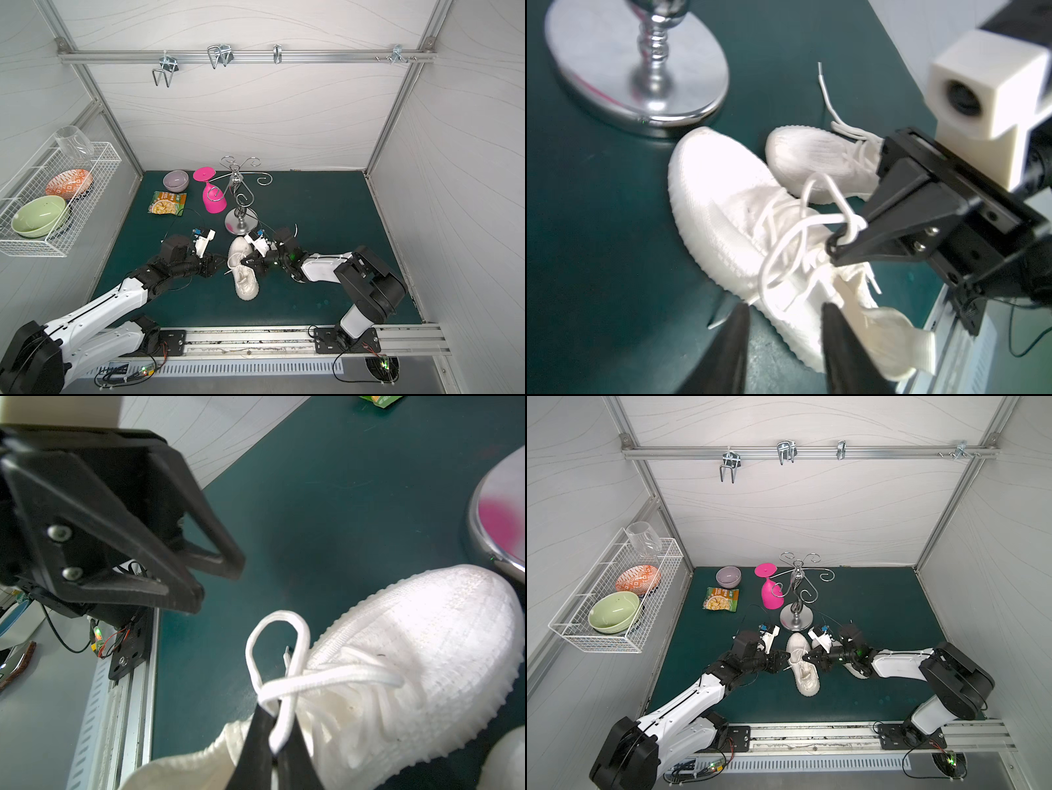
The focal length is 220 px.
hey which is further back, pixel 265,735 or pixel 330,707 pixel 330,707
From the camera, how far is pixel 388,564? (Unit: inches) 8.0
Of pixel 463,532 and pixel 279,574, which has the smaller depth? pixel 463,532
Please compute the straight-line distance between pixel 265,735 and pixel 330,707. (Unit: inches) 2.0
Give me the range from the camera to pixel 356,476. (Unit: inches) 11.4
